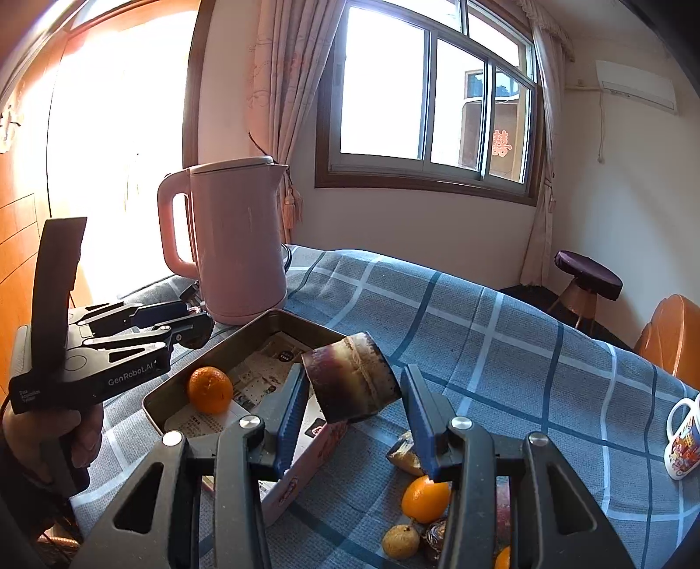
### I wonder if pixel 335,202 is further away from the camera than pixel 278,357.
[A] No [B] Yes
[B] Yes

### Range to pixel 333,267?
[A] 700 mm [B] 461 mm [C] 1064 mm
[B] 461 mm

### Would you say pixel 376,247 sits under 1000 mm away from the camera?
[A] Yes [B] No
[B] No

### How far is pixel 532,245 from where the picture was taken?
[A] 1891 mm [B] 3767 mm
[A] 1891 mm

